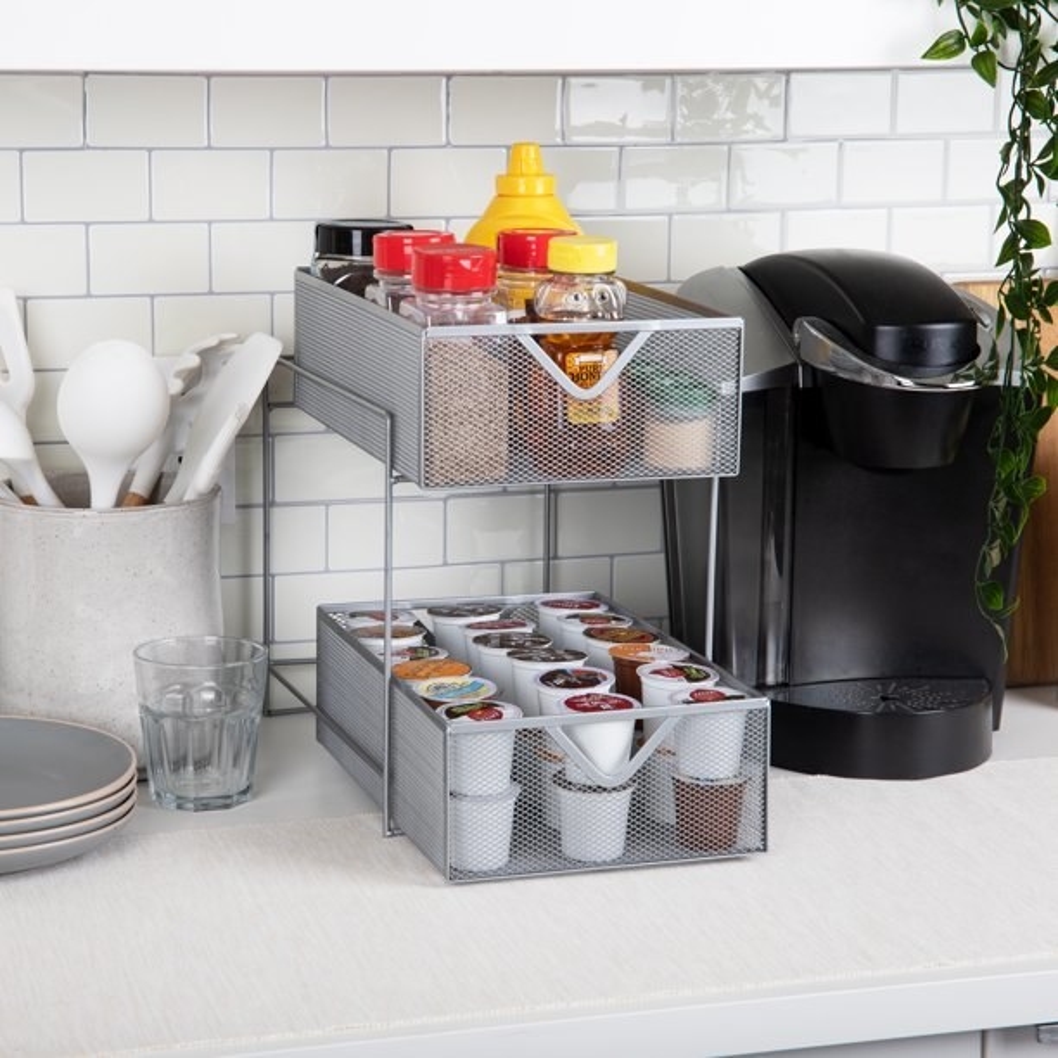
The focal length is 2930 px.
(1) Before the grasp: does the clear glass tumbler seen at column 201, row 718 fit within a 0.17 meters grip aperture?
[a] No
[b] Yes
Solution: [b]
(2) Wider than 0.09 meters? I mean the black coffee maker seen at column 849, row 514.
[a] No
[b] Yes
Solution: [b]
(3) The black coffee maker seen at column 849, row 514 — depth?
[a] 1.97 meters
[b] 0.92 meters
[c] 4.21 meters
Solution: [a]
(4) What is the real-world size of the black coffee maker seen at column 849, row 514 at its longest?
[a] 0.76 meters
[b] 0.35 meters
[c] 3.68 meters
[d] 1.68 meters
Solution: [b]
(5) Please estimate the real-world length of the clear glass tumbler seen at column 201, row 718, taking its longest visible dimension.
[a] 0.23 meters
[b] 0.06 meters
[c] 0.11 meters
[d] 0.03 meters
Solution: [c]
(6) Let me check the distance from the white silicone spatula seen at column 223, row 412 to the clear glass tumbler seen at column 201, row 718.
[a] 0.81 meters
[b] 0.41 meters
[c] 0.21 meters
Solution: [c]
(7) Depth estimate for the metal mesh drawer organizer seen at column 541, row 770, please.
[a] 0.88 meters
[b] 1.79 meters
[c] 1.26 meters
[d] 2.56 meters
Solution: [b]
